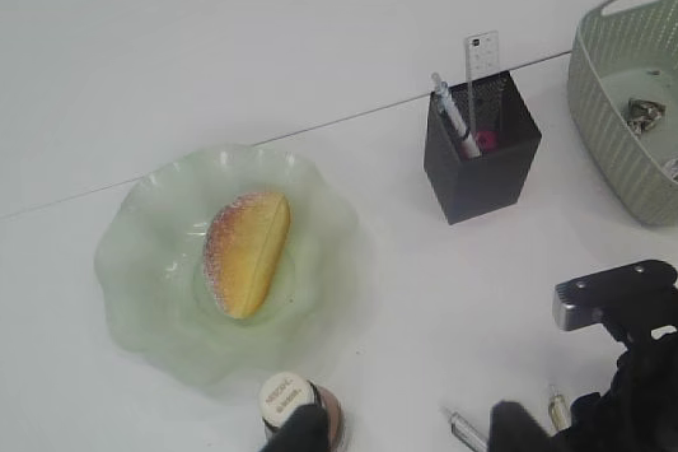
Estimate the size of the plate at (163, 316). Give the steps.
Real size ~ 21.6 cm
Opposite edges: (139, 352), (309, 161)
Size in pixels = sqrt((309 - 139)**2 + (352 - 161)**2) = 256 px
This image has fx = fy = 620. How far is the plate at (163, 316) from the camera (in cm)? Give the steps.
Distance from the camera = focal length * real size / size in pixels = 620 * 21.6 / 256 = 52.3 cm
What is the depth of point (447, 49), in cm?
67.9
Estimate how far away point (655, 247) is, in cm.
58.9
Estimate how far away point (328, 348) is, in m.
0.55
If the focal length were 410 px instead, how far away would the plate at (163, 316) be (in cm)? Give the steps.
Distance from the camera = focal length * real size / size in pixels = 410 * 21.6 / 256 = 34.6 cm
